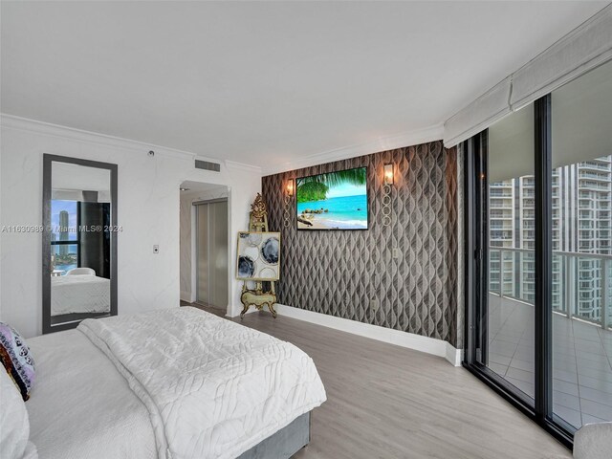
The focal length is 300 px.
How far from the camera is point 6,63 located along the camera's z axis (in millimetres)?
2008

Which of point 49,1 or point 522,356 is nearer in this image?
point 49,1

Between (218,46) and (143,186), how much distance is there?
260 centimetres

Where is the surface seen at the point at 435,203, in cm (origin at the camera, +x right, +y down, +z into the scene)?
(146, -30, 339)

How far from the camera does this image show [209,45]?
184 cm

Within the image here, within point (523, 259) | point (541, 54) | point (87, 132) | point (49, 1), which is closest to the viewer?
point (49, 1)

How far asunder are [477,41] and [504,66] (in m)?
0.45

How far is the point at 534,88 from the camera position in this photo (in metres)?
2.00

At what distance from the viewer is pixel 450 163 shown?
3.20m

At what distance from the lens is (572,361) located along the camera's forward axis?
86.4 inches

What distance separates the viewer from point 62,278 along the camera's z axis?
3207 millimetres

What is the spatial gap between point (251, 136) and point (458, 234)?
2553 millimetres

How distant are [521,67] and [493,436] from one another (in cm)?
253

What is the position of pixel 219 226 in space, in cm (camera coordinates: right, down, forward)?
(-156, -6, 543)

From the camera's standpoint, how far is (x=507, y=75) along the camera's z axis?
221cm

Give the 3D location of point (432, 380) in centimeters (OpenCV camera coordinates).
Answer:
(117, 139, 279)

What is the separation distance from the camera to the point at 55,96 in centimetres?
251

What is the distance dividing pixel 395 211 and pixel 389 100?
4.75ft

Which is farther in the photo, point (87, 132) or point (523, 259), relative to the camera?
point (87, 132)

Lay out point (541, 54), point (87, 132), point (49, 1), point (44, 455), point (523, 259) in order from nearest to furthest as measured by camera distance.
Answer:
point (44, 455) < point (49, 1) < point (541, 54) < point (523, 259) < point (87, 132)

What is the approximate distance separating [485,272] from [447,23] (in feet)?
7.24

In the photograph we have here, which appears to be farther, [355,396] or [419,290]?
[419,290]

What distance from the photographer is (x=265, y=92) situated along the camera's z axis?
2.47 m
